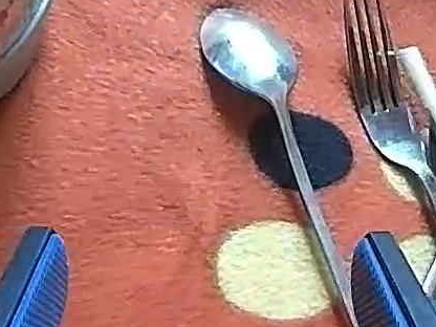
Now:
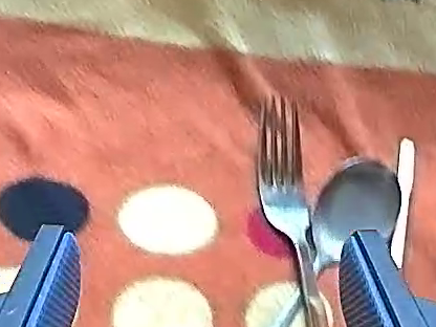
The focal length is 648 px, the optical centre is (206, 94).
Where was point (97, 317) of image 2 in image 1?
hidden
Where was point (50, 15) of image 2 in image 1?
out of view
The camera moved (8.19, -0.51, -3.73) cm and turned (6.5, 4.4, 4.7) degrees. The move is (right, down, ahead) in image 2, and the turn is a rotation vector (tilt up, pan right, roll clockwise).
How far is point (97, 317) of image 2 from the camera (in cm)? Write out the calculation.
Same point in image 1: hidden, so can't triangulate
Depth by eye: about 22.8 cm
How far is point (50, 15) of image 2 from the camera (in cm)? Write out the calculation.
Same point in image 1: out of view, so can't triangulate
Depth by eye: about 28.9 cm
